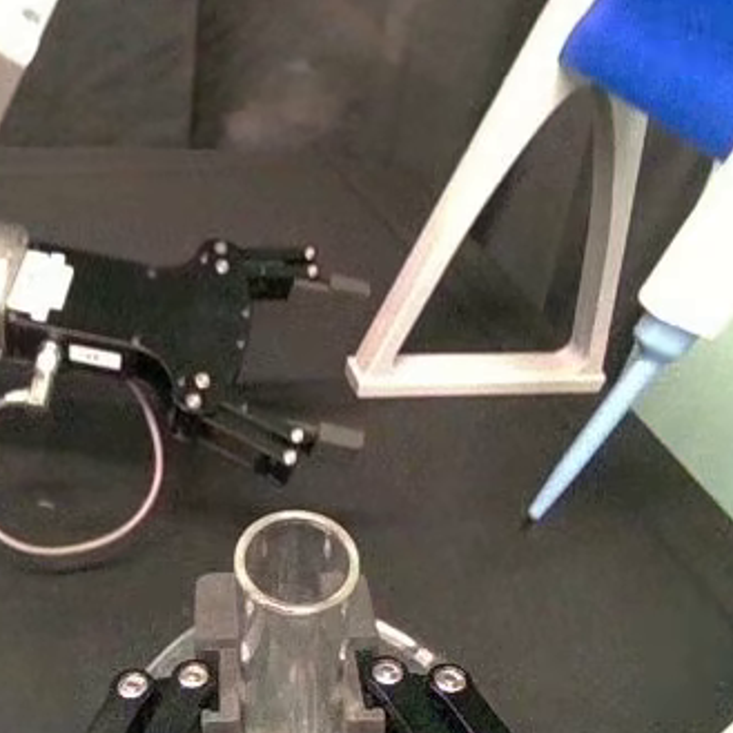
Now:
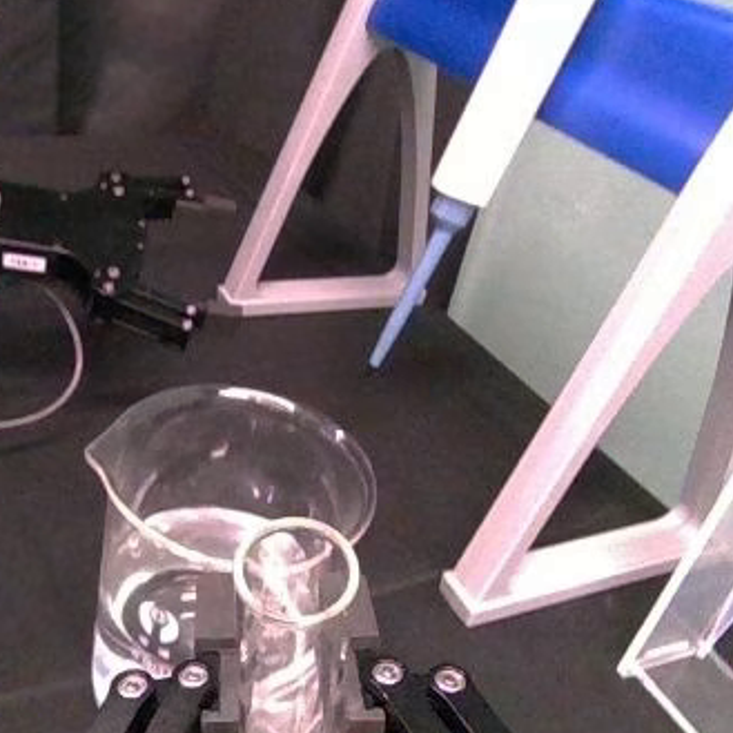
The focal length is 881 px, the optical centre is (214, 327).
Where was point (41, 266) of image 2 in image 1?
[115, 362]
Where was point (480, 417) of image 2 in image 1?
[671, 568]
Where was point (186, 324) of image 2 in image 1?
[288, 455]
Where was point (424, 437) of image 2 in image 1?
[593, 592]
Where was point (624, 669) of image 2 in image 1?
out of view
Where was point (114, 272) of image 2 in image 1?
[203, 381]
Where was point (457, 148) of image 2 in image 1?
[680, 253]
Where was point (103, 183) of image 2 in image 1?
[204, 255]
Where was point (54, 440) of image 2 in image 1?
[124, 559]
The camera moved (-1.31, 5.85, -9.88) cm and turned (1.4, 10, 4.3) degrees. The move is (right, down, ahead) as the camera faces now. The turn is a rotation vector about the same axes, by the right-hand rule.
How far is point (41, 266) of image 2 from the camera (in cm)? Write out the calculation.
Same point in image 1: (115, 362)
Lens distortion: small
With the camera's turn undone = (115, 362) rotated by (-1.4, -10, -4.3) degrees = (-42, 399)
Shift in y = 399 - 266 = 133 px
Pixels from centre = 399 - 327 = 72 px
Depth = (focal length * move down - pixels from centre * move ahead) / shift = (881 * 5.85 - 72 * (-9.88)) / 133 = (5153.85 - (-711.36)) / 133 = 5865.21 / 133 = 44.1 cm
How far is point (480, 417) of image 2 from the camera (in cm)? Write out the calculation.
Same point in image 1: (671, 568)
Lens distortion: small
With the camera's turn undone = (671, 568) rotated by (-1.4, -10, -4.3) degrees = (509, 546)
Shift in y = 546 - 417 = 129 px
Pixels from centre = 546 - 327 = 219 px
Depth = (focal length * move down - pixels from centre * move ahead) / shift = (881 * 5.85 - 219 * (-9.88)) / 129 = (5153.85 - (-2163.72)) / 129 = 7317.57 / 129 = 56.7 cm
